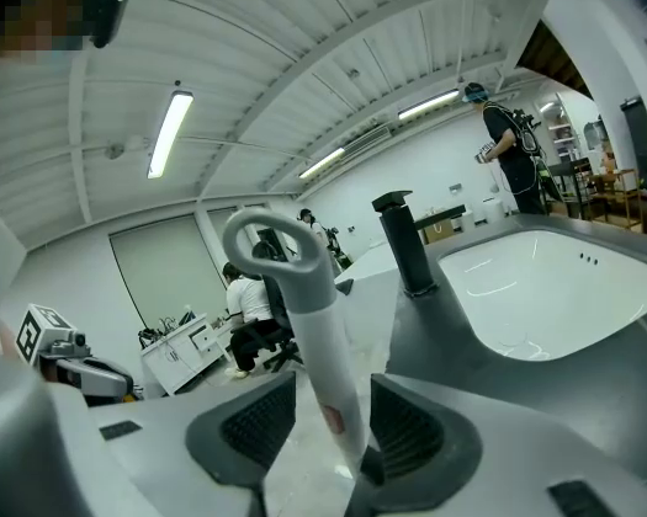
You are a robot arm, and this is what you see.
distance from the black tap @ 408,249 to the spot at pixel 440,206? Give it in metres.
4.501 metres.
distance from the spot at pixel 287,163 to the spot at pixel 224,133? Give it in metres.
1.706 metres.
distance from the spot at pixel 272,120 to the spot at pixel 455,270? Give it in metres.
3.032 metres.
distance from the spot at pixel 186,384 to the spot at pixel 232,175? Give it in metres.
3.526 metres.
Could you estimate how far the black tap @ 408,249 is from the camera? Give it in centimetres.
28.6 centimetres.
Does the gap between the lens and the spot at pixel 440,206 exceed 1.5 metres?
Yes.
